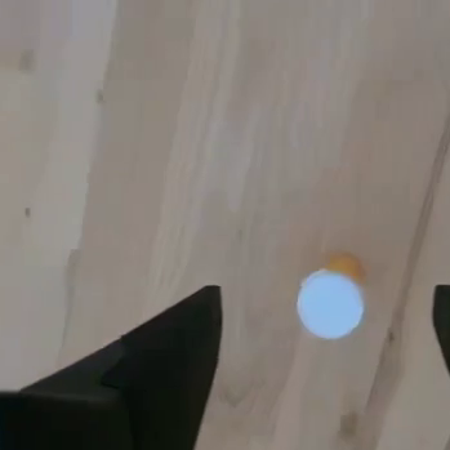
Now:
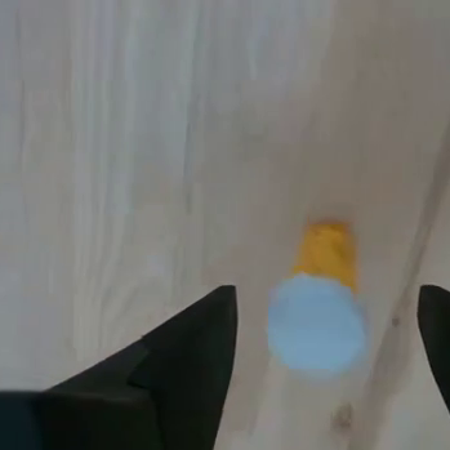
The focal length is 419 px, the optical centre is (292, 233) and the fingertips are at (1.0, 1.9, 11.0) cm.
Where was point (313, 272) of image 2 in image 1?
[330, 269]
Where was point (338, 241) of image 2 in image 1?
[349, 262]
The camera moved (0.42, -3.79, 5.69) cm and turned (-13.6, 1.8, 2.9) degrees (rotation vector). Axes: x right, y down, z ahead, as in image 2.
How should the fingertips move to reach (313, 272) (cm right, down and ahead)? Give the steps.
In image 1: (330, 269)
Lens distortion: small
Without the rotation = (330, 269) rotated by (13.6, -1.8, -2.9) degrees = (316, 167)
Shift in y = 167 - 272 = -105 px
Pixels from centre = 167 - 233 = -66 px
Depth = (focal length * move down - pixels from centre * move ahead) / shift = (419 * (-3.79) - (-66) * 5.69) / (-105) = (-1588.01 - (-375.54)) / (-105) = -1212.47 / (-105) = 11.5 cm
Right of the camera = (x - centre x) * depth / focal length = (313 - 292) * 11.5 / 419 = 0.6 cm
Down from the camera = (y - centre y) * depth / focal length = (272 - 233) * 11.5 / 419 = 1.1 cm
From the fingertips = (right, down, depth) - fingertips = (0.6, 1.1, 11.5) - (1.0, 1.9, 11.0) = (-0.4, -0.8, 0.5) cm
Would closing now pinch that exact spot? maybe
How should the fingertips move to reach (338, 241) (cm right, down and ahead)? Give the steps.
In image 1: (349, 262)
Lens distortion: small
Without the rotation = (349, 262) rotated by (13.6, -1.8, -2.9) degrees = (335, 159)
Shift in y = 159 - 241 = -82 px
Pixels from centre = 159 - 233 = -74 px
Depth = (focal length * move down - pixels from centre * move ahead) / shift = (419 * (-3.79) - (-74) * 5.69) / (-82) = (-1588.01 - (-421.06)) / (-82) = -1166.95 / (-82) = 14.2 cm
Right of the camera = (x - centre x) * depth / focal length = (338 - 292) * 14.2 / 419 = 1.6 cm
Down from the camera = (y - centre y) * depth / focal length = (241 - 233) * 14.2 / 419 = 0.3 cm
From the fingertips = (right, down, depth) - fingertips = (1.6, 0.3, 14.2) - (1.0, 1.9, 11.0) = (0.6, -1.6, 3.2) cm
Would closing now pinch that exact spot? no
